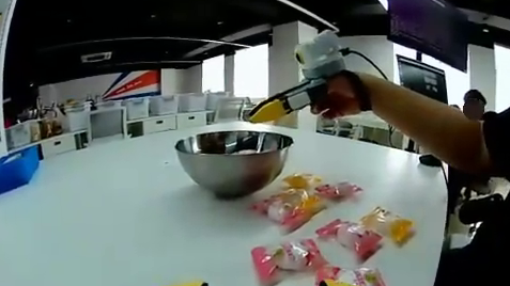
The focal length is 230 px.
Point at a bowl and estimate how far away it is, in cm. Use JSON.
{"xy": [231, 163], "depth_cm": 29.1}
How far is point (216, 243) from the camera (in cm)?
25.3
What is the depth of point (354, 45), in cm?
412.0
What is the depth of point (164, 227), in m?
0.277
